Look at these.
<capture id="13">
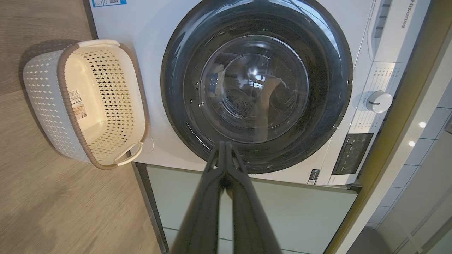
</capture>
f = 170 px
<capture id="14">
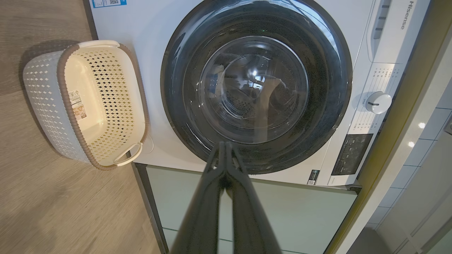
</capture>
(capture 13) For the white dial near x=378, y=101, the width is 2 in.
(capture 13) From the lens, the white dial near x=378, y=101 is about 16 in away.
